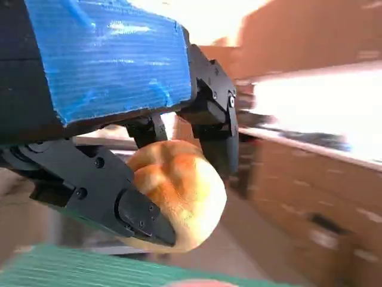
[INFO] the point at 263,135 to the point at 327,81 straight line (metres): 0.8
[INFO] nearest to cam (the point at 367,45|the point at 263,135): point at 367,45
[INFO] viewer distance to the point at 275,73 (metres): 2.3
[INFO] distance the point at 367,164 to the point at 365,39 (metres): 0.8
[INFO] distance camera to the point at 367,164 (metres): 1.5
